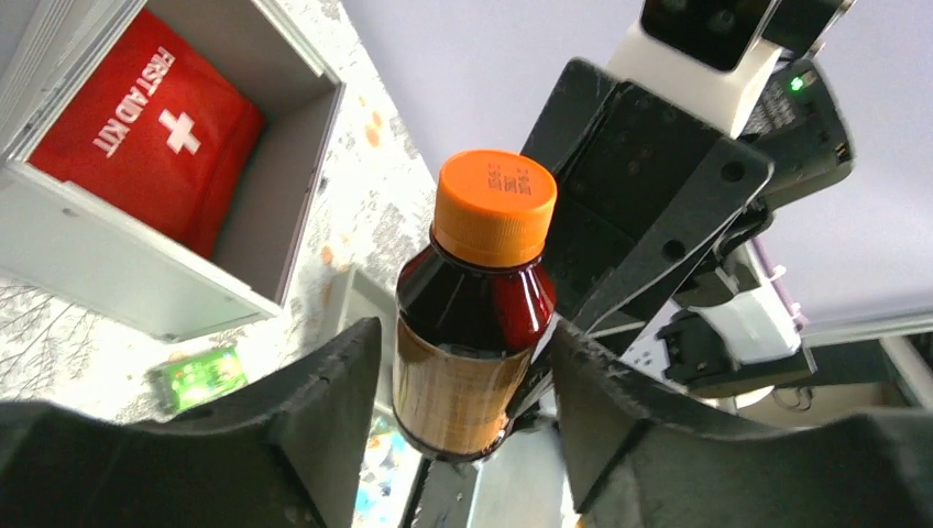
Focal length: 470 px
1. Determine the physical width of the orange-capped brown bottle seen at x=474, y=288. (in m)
The orange-capped brown bottle seen at x=474, y=288: about 0.041 m.
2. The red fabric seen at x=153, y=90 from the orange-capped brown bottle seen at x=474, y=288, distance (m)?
~0.369 m
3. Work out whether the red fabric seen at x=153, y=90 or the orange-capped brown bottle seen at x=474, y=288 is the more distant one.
the red fabric
